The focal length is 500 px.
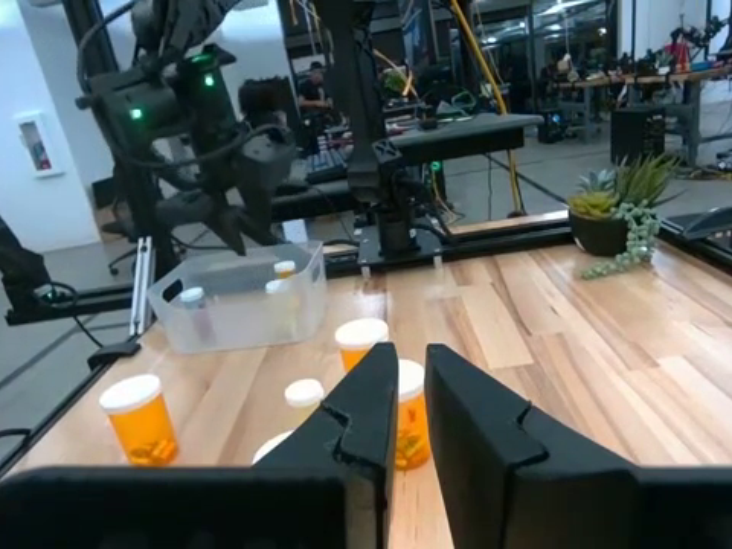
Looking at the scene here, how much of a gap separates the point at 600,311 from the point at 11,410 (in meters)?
2.46

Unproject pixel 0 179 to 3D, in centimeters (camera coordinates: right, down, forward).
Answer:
(-304.7, -79.5, 410.8)

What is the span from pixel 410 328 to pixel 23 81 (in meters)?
4.70

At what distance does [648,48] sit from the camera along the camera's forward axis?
13.582 ft

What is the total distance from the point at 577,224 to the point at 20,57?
15.620ft

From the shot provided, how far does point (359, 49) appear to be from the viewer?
64.3cm

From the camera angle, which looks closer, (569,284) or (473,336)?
(473,336)

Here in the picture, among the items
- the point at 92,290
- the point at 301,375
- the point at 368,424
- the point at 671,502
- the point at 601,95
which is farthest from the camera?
the point at 601,95

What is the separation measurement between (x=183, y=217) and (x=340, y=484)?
0.51 metres

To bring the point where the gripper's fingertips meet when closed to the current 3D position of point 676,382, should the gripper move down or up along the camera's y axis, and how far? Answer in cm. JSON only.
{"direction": "down", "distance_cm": 6.9}

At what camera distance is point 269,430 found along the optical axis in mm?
428

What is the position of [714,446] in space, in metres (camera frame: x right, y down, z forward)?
(0.236, 0.116, 0.329)

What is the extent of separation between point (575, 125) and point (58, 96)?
456.0 centimetres

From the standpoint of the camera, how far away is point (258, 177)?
52.0 centimetres

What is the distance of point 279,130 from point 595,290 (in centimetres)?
40.9

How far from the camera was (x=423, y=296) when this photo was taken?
0.65 meters

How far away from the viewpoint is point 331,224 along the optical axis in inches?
46.07

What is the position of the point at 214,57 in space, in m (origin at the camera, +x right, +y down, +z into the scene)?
(-0.152, -0.217, 0.494)

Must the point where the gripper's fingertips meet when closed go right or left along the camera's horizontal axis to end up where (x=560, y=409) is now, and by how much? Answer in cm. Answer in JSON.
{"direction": "right", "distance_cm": 14.4}

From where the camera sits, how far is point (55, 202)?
13.962ft

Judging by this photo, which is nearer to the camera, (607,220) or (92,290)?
(607,220)

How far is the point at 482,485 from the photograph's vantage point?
0.233ft

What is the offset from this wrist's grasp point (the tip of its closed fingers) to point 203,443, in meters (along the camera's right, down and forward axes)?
(-0.152, 0.127, 0.317)

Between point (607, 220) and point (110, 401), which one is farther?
point (607, 220)

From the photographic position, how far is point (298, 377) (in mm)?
506

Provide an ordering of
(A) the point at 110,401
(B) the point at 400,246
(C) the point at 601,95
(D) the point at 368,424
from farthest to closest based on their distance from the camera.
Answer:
(C) the point at 601,95 > (B) the point at 400,246 > (A) the point at 110,401 > (D) the point at 368,424

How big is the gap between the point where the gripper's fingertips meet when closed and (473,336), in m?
0.43
